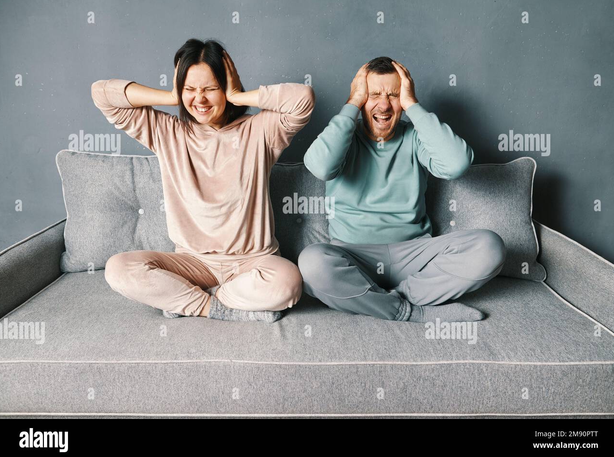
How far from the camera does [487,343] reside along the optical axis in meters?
1.32

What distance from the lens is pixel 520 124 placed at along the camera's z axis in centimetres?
214

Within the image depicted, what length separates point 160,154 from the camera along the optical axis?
1.67 m

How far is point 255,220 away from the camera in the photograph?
167 centimetres

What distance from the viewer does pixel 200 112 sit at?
1582mm

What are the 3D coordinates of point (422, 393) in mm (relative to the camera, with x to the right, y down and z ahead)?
(313, 447, 1251)

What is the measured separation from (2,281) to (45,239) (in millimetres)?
324

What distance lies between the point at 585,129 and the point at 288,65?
142cm

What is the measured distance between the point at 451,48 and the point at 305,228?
1058 millimetres

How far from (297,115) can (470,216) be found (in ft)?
2.60

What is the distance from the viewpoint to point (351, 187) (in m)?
1.74

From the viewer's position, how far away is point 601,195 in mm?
2235

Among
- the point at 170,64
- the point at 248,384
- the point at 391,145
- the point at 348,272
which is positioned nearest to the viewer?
the point at 248,384

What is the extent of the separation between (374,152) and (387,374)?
0.85 metres

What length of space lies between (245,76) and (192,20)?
1.08 ft

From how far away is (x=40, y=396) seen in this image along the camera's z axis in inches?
49.5

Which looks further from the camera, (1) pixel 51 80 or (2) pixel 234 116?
(1) pixel 51 80

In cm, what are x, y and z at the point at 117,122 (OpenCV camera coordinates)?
(-68, -38, 165)

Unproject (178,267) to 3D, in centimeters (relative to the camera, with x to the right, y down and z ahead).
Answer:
(-45, 14, 161)

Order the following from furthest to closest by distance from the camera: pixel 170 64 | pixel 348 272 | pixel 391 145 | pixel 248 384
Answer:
pixel 170 64, pixel 391 145, pixel 348 272, pixel 248 384

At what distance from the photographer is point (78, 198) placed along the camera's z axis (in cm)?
185
